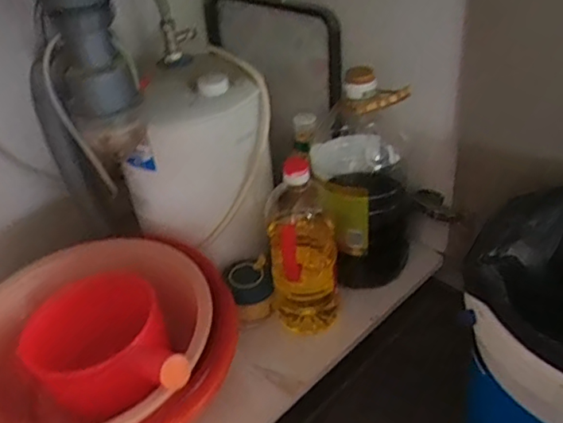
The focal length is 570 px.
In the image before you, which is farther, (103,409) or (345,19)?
(345,19)

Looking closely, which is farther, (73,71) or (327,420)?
(327,420)

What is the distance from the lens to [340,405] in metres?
0.96

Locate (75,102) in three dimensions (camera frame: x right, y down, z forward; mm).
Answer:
(-244, -129, 683)

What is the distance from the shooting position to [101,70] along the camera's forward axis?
66.1cm

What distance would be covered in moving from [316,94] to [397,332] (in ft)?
1.45

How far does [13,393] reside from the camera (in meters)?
0.76

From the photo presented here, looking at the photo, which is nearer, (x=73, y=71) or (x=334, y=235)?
(x=73, y=71)

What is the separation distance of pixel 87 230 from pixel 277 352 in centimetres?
36.6

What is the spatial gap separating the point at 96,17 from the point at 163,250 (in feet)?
1.05

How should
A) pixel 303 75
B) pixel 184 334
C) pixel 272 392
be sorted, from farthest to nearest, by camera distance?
pixel 303 75 → pixel 272 392 → pixel 184 334

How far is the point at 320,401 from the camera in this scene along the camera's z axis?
945 millimetres

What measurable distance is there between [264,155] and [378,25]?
263 millimetres

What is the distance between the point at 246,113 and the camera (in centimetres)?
83.1

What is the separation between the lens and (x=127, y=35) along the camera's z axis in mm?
1048

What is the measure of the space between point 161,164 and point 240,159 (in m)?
0.13

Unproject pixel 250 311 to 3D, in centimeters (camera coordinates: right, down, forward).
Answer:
(-4.7, 15.2, 87.2)

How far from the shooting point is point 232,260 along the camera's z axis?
3.104ft

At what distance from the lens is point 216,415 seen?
0.83 m

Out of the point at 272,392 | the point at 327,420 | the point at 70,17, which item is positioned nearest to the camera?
the point at 70,17

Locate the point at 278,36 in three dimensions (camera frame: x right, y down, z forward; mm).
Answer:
(-5, -318, 1044)

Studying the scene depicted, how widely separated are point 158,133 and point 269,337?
35.2 cm

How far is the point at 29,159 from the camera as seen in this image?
36.73 inches
